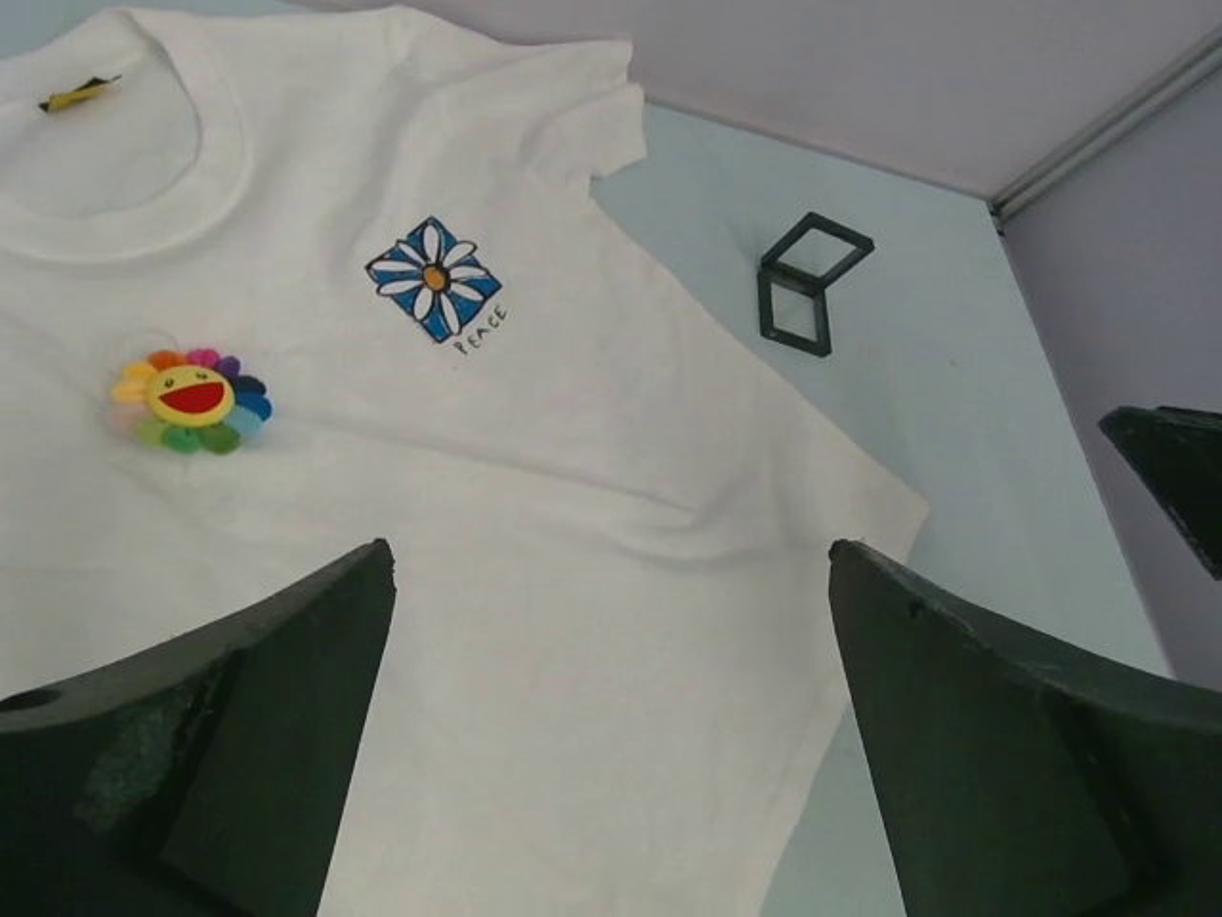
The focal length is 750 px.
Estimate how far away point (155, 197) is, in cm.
42.7
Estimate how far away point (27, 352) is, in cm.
36.7
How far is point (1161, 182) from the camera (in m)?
0.792
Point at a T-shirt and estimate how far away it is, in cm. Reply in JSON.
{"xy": [325, 220], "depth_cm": 47.0}
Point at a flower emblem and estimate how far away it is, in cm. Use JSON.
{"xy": [434, 277], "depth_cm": 49.4}
